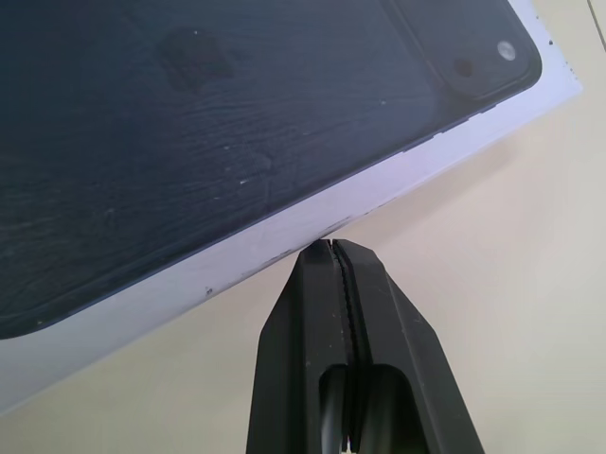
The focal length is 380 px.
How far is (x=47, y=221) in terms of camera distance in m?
0.076

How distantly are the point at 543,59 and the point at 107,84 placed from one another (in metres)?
0.138

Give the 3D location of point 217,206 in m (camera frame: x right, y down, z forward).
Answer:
(-0.019, -0.005, 0.087)

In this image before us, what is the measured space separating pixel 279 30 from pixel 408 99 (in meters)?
0.041

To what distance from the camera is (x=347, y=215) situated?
96mm

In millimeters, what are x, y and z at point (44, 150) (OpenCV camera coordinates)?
(-53, -16, 78)

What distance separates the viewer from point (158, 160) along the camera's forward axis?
0.085 m

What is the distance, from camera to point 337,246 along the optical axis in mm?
83

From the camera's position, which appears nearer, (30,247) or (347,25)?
(30,247)

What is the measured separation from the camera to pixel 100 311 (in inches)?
2.97

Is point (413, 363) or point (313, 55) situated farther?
point (313, 55)

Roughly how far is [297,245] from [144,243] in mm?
34

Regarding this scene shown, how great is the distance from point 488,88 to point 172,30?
0.094 metres

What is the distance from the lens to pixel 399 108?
10.7 centimetres

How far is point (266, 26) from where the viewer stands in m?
0.100

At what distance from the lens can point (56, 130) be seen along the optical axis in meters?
0.079

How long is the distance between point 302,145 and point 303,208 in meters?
0.018

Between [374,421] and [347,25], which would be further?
[347,25]

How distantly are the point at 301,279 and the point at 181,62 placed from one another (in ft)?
0.200

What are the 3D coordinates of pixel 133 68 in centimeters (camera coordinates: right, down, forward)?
(-3.8, -3.7, 8.6)

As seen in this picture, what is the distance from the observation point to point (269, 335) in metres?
0.067
